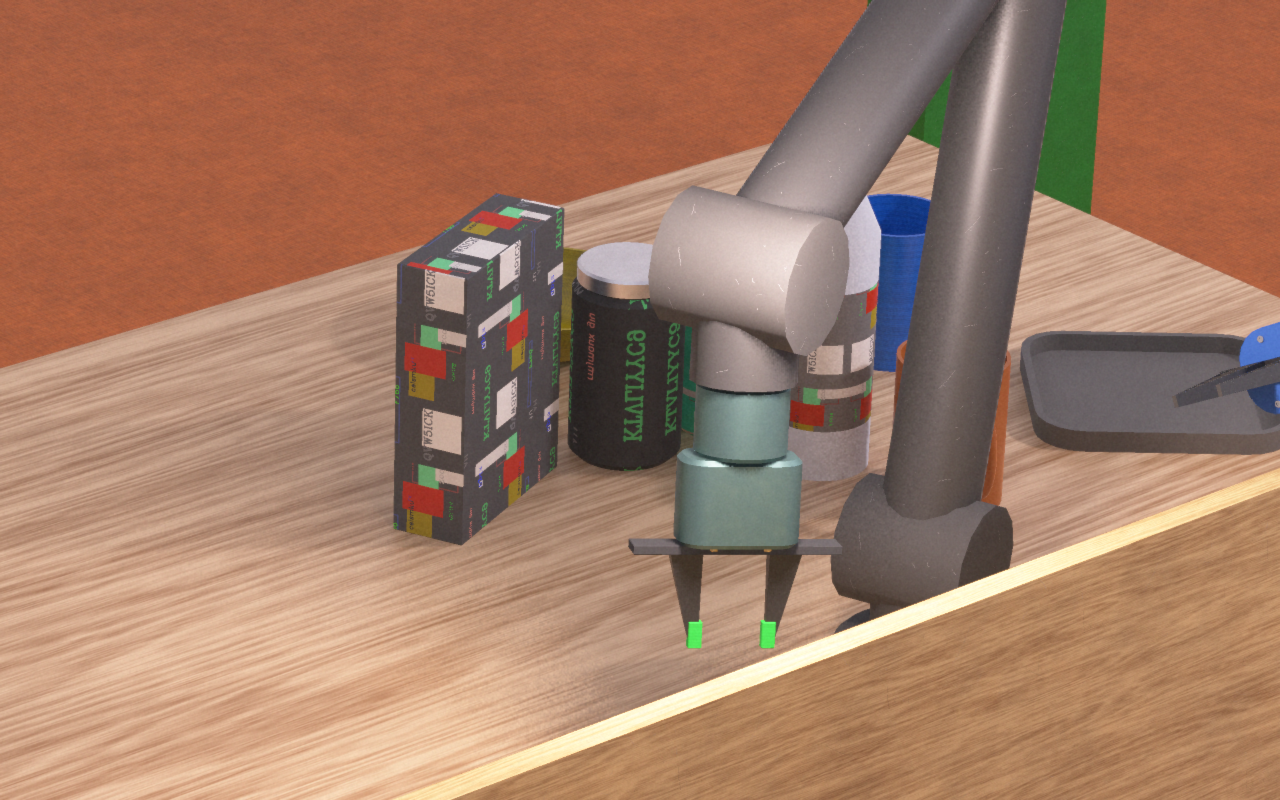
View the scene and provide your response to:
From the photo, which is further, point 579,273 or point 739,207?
point 579,273

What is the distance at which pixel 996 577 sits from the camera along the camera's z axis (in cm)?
320.0

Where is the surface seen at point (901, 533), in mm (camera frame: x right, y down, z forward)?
(175, 89, 3433)

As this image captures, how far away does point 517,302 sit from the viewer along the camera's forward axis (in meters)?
3.68

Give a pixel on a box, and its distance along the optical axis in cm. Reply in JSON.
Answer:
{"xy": [477, 367], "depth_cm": 364.3}

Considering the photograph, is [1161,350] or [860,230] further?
[1161,350]

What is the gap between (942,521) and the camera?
342.8 cm

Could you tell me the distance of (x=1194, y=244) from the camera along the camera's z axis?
591.9 centimetres

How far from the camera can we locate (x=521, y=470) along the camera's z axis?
3751mm

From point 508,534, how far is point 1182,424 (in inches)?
21.80

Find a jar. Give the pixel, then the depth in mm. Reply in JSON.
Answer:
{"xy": [622, 364], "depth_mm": 3765}

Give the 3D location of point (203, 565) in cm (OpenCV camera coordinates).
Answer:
(-31.0, 11.8, 364.3)

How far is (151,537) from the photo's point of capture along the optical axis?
12.076 feet

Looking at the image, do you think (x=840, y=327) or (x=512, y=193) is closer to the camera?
(x=840, y=327)

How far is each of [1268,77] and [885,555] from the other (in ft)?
10.14

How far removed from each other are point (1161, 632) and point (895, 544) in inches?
8.51

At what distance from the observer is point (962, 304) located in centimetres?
340.1

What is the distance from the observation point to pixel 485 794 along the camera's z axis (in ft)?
9.63

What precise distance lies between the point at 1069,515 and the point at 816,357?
219 millimetres
